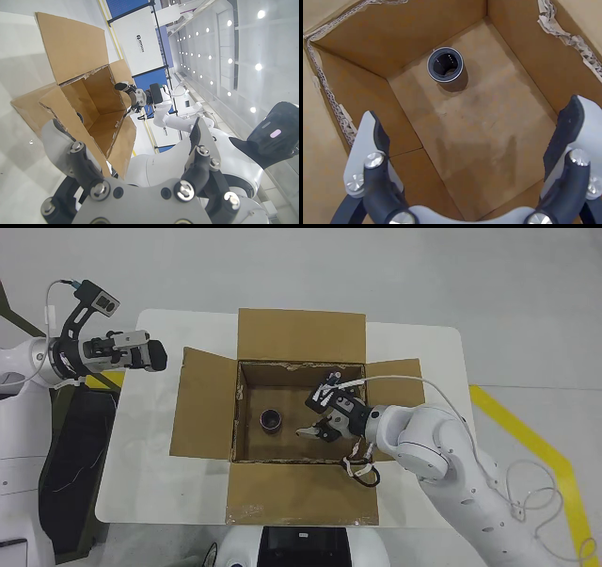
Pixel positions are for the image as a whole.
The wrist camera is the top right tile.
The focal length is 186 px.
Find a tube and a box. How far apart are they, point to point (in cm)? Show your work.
Tube: pixel (445, 65), depth ≈ 28.6 cm
Box: pixel (586, 0), depth ≈ 15.7 cm
Offset in the image plane ≈ 15.2 cm
Depth offset = 28.6 − 15.7 = 12.9 cm
Total distance = √(offset in the image plane² + depth offset²) = √(15.2² + 12.9²) = 19.9 cm
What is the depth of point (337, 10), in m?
0.183
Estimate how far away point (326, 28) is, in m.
0.185
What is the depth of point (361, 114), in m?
0.198
